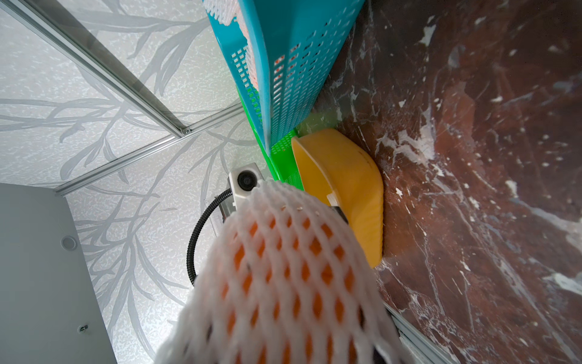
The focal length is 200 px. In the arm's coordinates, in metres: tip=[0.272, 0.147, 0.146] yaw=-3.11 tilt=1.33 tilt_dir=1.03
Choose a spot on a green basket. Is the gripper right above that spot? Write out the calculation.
Green basket: at (282, 163)
Going straight down, the gripper lands at: (539, 167)
Error right in the image ≈ -0.149 m
Error up in the image ≈ -0.400 m
Image right, in the arm's axes = (cos(yaw), sin(yaw)) = (cos(-3.11), sin(-3.11)) = (-1.000, -0.032)
Image up, in the arm's axes = (-sin(yaw), cos(yaw)) = (0.032, -1.000)
Move = error right · image right + error up · image up = -0.149 · (-1.000, -0.032) + (-0.400) · (0.032, -1.000) = (0.136, 0.405) m
New position = tip + move = (0.272, 0.147) + (0.136, 0.405) = (0.408, 0.552) m
Distance to move = √(0.136² + 0.405²) = 0.427 m
Lined up (within 0.02 m)? 0.427 ≥ 0.02, so no
